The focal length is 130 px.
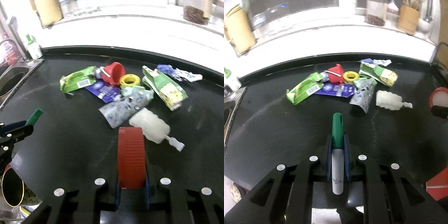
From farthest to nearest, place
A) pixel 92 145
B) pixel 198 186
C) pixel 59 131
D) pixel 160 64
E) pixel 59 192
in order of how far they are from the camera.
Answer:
pixel 160 64 → pixel 59 131 → pixel 92 145 → pixel 198 186 → pixel 59 192

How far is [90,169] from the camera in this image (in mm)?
258

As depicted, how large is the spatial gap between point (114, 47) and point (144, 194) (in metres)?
0.476

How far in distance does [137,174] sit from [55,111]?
0.346 metres

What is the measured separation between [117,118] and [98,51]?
33.7 centimetres

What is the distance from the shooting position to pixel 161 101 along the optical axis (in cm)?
32.5

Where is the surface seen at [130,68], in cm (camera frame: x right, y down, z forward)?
(5.8, -14.8, 42.9)

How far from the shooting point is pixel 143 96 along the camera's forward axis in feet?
1.028

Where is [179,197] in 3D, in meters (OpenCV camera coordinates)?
(0.036, 0.047, 0.055)

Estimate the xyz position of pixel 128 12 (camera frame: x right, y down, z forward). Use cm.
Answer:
(3.7, -32.9, 34.4)

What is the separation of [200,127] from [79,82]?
0.358m

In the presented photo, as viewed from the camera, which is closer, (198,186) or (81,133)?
(198,186)

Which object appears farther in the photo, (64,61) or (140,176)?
(64,61)

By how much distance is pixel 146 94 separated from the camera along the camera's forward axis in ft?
1.041

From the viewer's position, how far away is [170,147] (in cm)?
25.3

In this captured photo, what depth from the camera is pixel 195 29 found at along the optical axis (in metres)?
0.264

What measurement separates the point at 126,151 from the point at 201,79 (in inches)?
15.87

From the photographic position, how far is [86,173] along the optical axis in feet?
0.835

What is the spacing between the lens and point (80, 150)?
0.288 metres

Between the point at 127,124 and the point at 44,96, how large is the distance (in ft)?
1.029

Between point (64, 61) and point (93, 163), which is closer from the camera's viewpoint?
point (93, 163)

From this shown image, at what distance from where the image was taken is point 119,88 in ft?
1.237

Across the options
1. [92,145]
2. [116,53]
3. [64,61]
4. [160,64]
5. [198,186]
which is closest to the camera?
[198,186]
